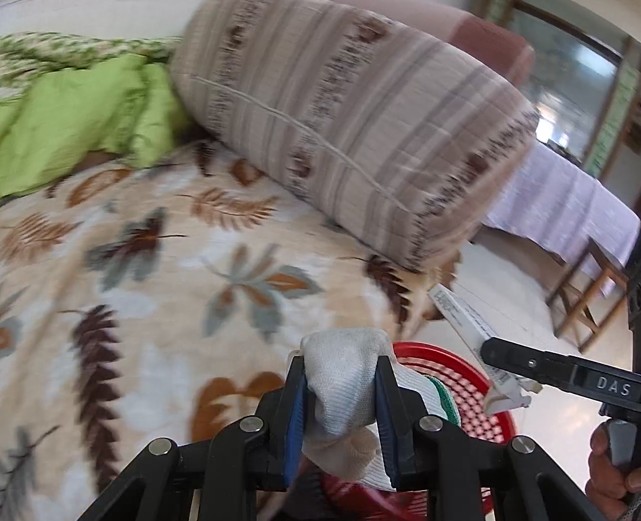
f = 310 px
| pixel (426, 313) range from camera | 55.2cm |
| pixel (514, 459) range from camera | 5.1cm |
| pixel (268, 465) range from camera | 6.2cm |
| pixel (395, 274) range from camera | 44.5cm |
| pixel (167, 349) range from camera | 24.9cm |
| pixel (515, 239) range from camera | 204.8cm |
